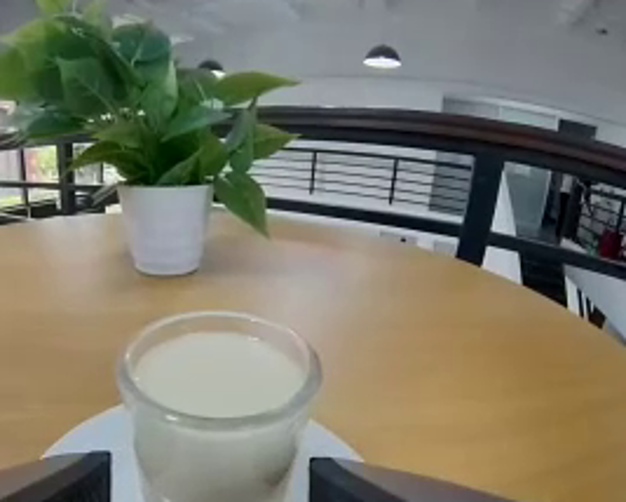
From the camera's point of view, is the spot at pixel (261, 85) or the spot at pixel (423, 416) farther away?
The spot at pixel (261, 85)

Could you estimate how far the spot at pixel (313, 252) is from the camera? Use m.
0.510 meters

how far away is the spot at pixel (153, 421) from the spot at pixel (313, 252)
Use m.
0.451 meters

Guess how far the spot at pixel (153, 421) is from the lens. Use m.
0.062 meters

Give me the range from the camera to the spot at pixel (19, 423). Use m.
0.124 meters

Please tell me the depth of the spot at pixel (120, 87) as seen from the camera. Use m.
0.279 meters

From this vantage point, how far off is the spot at pixel (479, 66)? Use m.
5.523 meters

